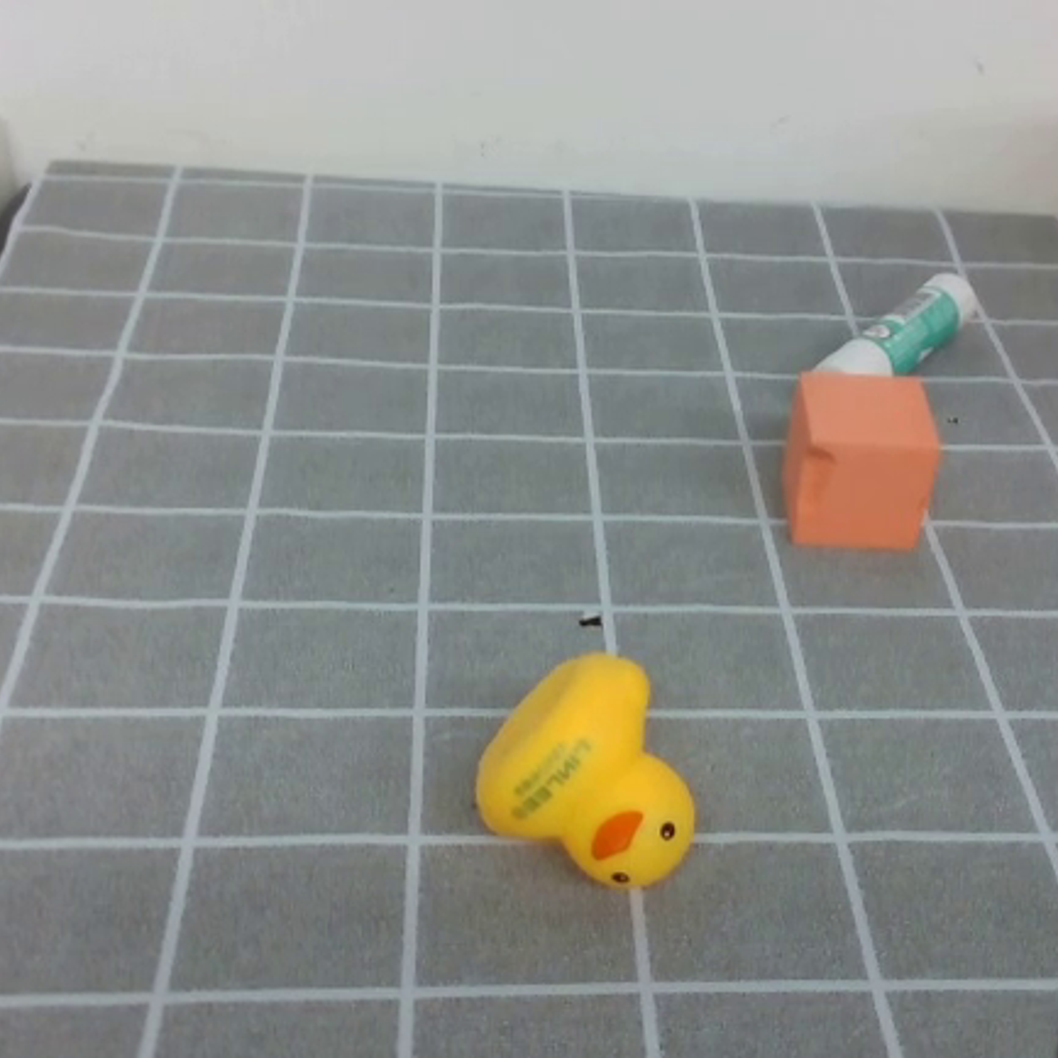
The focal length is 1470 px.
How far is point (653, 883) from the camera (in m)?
0.311
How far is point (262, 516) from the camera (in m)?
0.395
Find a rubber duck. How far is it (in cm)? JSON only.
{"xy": [568, 775], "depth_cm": 29.8}
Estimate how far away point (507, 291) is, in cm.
49.7
